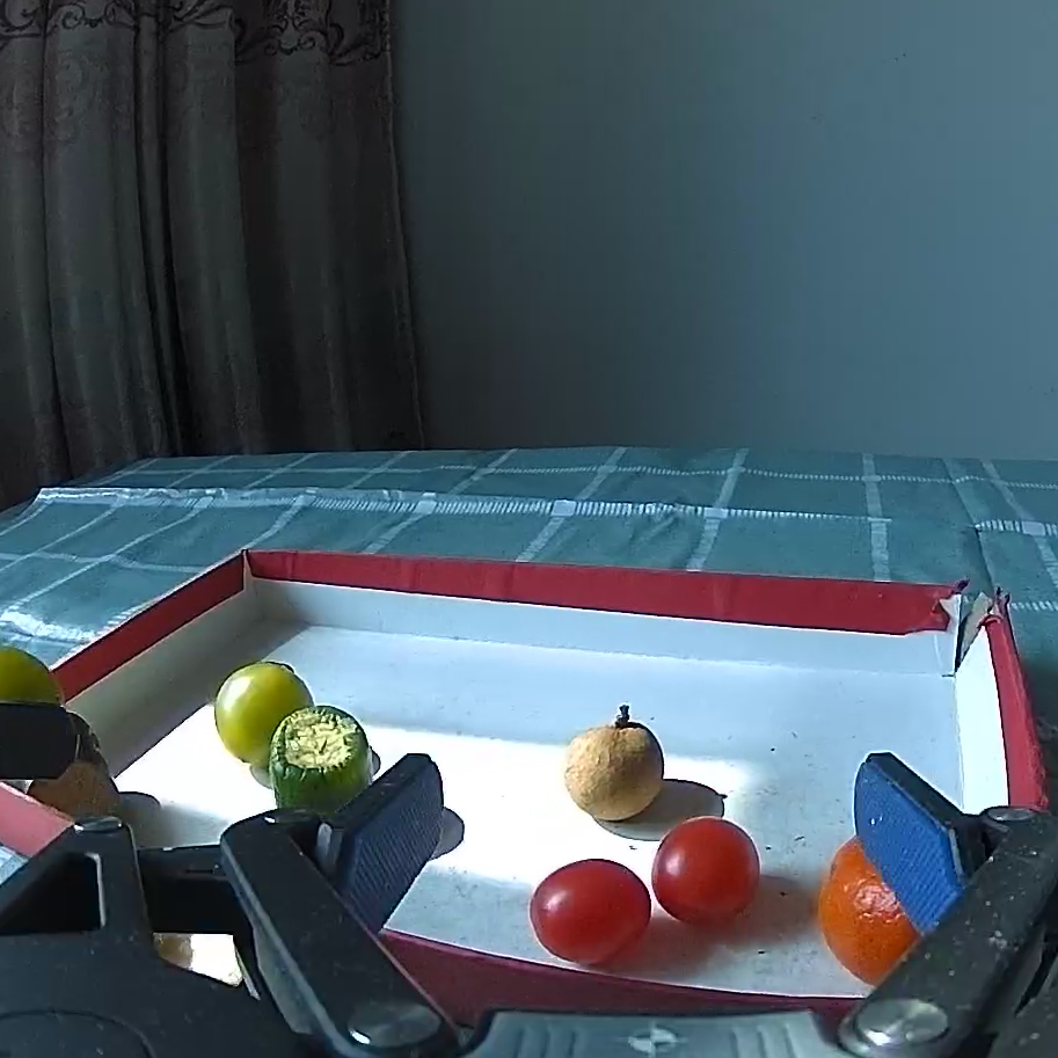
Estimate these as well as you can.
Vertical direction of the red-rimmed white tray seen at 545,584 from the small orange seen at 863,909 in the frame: up
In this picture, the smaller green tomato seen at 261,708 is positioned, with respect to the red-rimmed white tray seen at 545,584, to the left.
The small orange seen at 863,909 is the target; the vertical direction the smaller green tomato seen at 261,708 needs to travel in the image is down.
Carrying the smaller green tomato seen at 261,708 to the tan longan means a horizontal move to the right in the frame.
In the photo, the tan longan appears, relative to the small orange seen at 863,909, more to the left.
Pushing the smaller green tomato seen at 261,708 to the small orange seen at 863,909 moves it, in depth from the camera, closer
